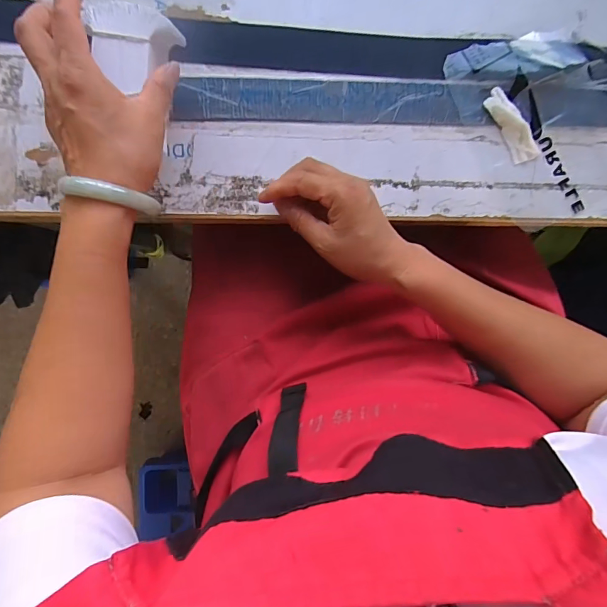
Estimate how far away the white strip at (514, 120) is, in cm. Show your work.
Edge pixels: (492, 88), (530, 161)
Actual span ≈ 7.9 cm
Span in pixels = sqrt((530 - 492)^2 + (161 - 88)^2) = 82 px
Focal length ≈ 400 px
Distance from the camera = focal length * actual span / span in pixels = 400 * 7.9 / 82 = 38.5 cm
